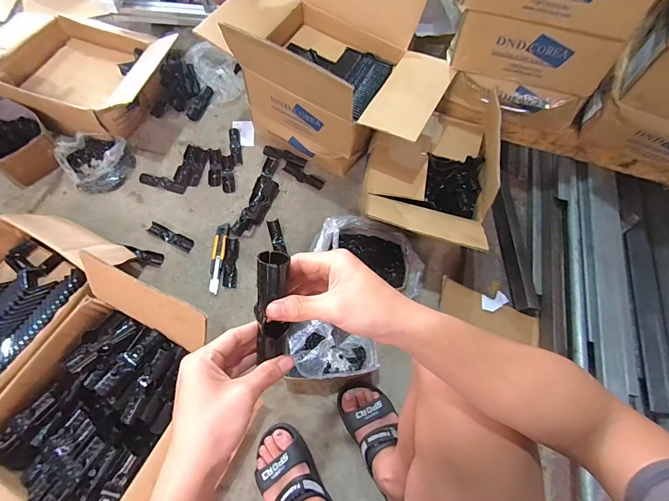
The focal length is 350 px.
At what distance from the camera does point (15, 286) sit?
30.22 inches

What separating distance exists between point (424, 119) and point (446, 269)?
36.6 cm

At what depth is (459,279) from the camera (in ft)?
2.856

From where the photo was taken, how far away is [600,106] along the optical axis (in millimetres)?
805

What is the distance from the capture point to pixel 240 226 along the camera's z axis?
919mm

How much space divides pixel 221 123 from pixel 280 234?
42.9 centimetres

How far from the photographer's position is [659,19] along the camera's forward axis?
73.5 cm

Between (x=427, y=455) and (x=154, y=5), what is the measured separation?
1.377 meters

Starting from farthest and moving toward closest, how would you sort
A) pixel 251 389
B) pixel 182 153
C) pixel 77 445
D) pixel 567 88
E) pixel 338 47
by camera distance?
pixel 182 153
pixel 338 47
pixel 567 88
pixel 77 445
pixel 251 389

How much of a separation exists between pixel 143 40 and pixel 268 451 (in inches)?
47.29

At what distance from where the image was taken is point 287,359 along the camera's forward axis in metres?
0.350

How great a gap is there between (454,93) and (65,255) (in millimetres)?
987

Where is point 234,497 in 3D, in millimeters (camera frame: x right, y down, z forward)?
(-196, 484, 686)

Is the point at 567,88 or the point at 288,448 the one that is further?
the point at 567,88

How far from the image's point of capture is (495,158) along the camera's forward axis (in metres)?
0.741

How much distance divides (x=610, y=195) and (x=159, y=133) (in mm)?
1288

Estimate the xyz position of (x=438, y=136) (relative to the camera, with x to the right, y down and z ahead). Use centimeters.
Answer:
(27.5, -30.4, 93.3)

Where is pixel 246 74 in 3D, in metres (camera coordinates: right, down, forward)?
(-0.210, -0.420, 0.837)

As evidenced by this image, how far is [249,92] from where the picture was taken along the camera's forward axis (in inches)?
35.20

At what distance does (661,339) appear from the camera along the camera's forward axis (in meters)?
0.805

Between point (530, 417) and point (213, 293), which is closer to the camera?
point (530, 417)

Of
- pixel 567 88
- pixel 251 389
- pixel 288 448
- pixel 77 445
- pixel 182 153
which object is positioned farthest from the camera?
pixel 182 153

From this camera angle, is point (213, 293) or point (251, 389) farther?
point (213, 293)
